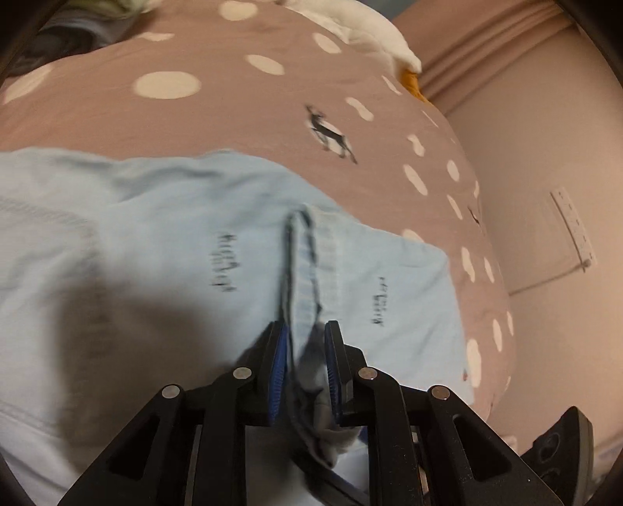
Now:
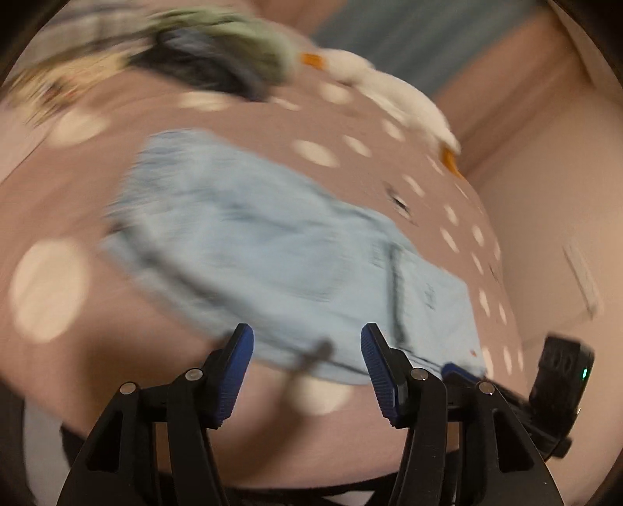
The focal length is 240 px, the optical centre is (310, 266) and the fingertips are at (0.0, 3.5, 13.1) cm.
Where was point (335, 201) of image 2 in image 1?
[123, 166]
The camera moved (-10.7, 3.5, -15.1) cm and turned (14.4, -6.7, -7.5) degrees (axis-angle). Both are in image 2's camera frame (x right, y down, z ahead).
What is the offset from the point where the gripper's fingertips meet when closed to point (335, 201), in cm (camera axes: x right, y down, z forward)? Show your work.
Same point in image 1: (123, 166)
Lens distortion: too large to triangulate
Depth ≈ 27.2 cm
Right of the camera ≈ 2.9 cm
Down from the camera ≈ -7.6 cm
From the fingertips = (right, down, depth) - fingertips = (2.9, -7.6, 27.2) - (0.0, 3.5, 13.1) = (2.9, -11.1, 14.1) cm
Is that point where the fingertips would close? no
